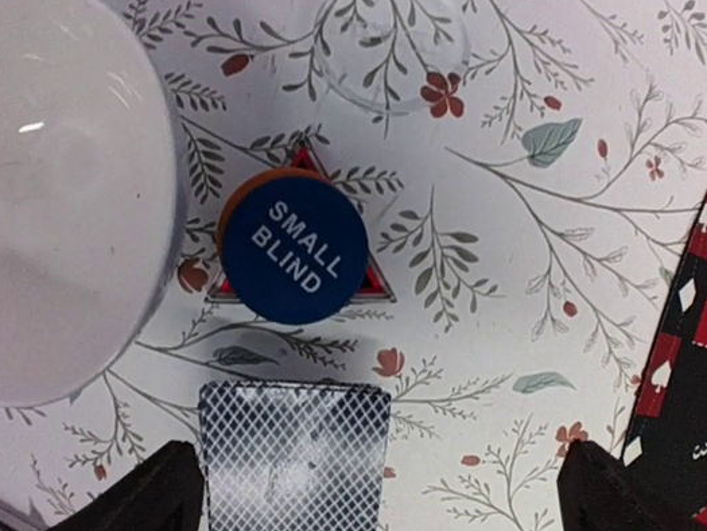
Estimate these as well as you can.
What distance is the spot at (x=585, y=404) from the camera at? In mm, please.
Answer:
186 mm from the camera.
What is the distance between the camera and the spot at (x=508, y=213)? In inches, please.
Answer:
Estimated at 6.8 in.
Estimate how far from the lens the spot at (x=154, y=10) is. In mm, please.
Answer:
Roughly 151 mm from the viewpoint.
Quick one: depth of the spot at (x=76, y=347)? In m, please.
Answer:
0.103 m or so.
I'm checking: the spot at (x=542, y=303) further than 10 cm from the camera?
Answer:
Yes
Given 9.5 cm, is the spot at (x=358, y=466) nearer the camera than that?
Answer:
No
